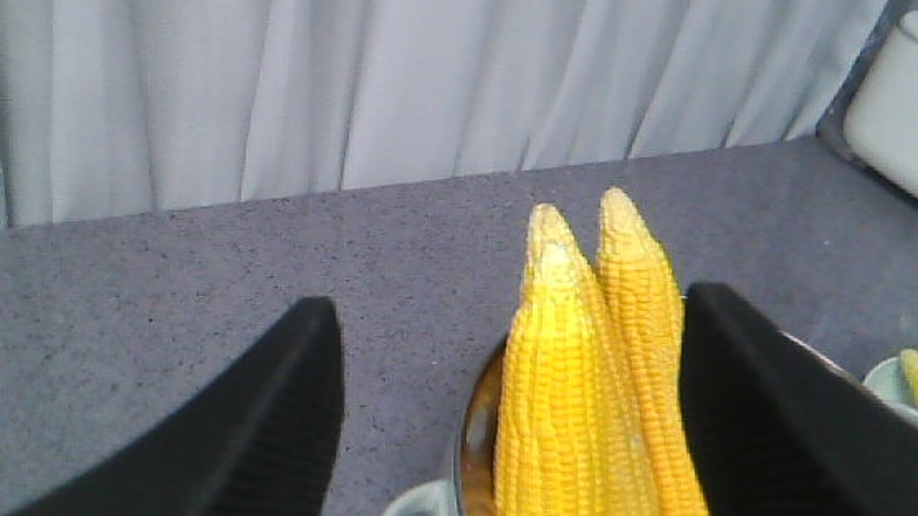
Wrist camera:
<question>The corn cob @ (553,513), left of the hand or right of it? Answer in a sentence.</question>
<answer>Horizontally, the corn cob @ (553,513) is offset from the gripper to the right.</answer>
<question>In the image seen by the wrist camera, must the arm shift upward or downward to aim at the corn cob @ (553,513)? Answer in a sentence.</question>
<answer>In the wrist camera frame, the gripper points at the corn cob @ (553,513) by going down.</answer>
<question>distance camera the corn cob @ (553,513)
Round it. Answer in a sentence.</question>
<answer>The distance from the camera to the corn cob @ (553,513) is 0.34 m.</answer>
